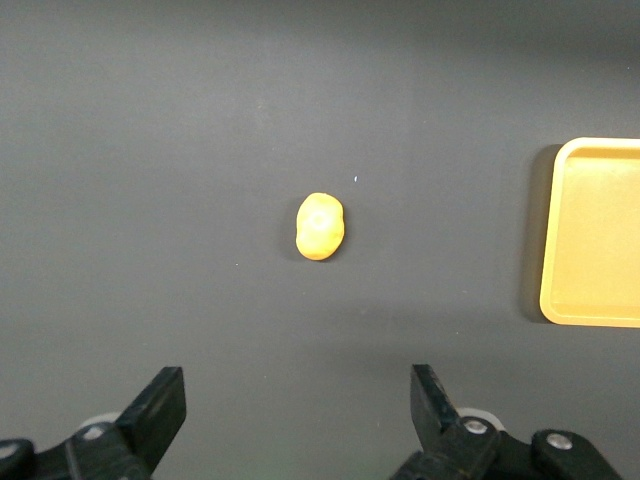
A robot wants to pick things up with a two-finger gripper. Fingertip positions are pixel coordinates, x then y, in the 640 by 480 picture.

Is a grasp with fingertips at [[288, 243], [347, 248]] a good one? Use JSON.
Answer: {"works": true}

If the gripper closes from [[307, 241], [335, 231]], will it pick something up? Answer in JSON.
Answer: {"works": false, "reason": "too_narrow"}

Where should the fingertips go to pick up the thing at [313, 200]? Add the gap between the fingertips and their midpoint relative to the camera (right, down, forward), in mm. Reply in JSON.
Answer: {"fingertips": [[291, 224], [350, 227]], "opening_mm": 86, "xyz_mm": [-3, -26, 558]}

